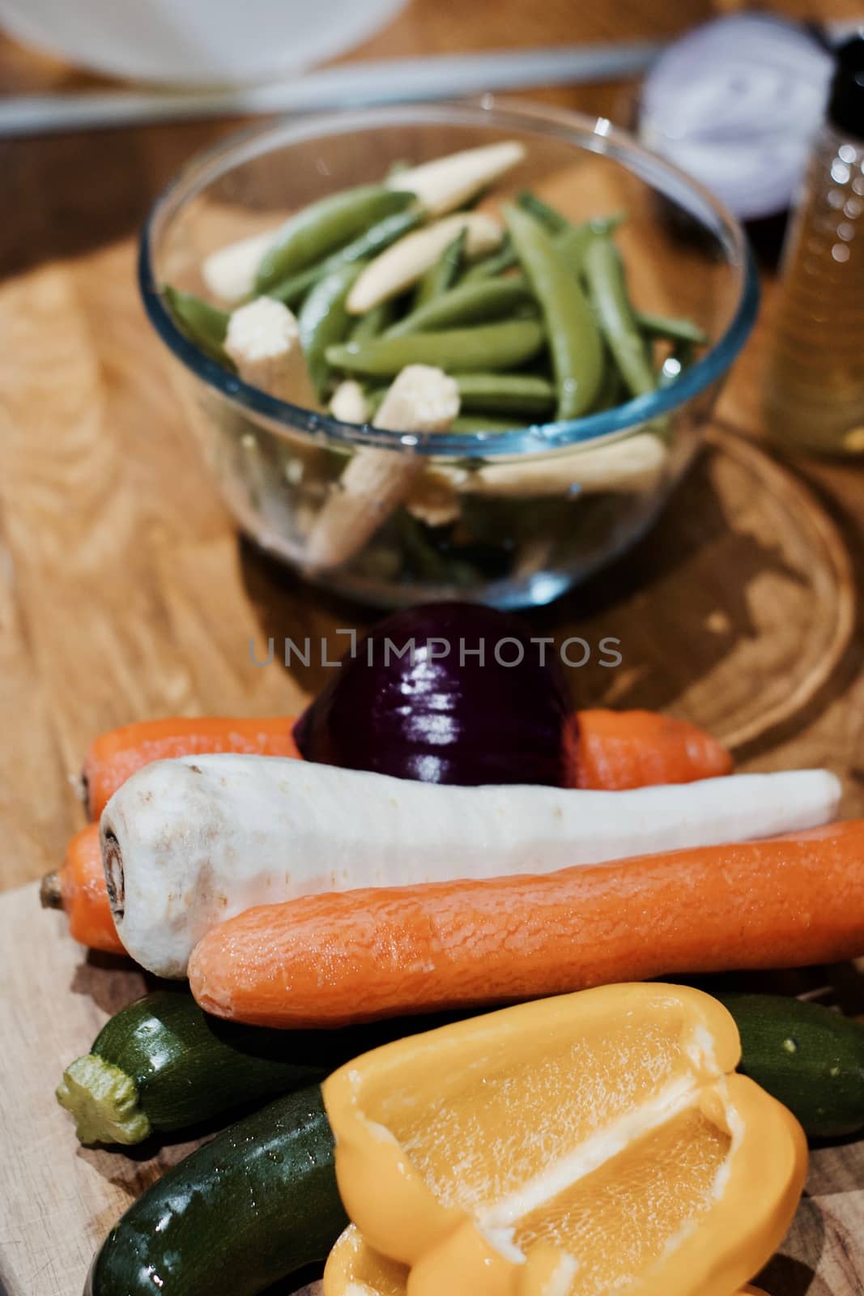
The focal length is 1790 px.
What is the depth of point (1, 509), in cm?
65.8
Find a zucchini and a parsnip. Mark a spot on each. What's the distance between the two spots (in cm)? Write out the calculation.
Zucchini: at (197, 1066), depth ≈ 46.3 cm
Parsnip: at (386, 833), depth ≈ 48.8 cm
Gap in the image plane ≈ 7.5 cm
Depth gap = 48.8 − 46.3 = 2.5 cm
Distance = √(gap in the image plane² + depth gap²) = √(7.5² + 2.5²) = 7.9 cm
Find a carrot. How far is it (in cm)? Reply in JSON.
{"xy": [596, 747], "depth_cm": 54.9}
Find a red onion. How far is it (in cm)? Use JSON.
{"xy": [444, 701], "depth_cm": 51.8}
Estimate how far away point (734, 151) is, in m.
0.78
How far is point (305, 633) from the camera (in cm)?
62.1
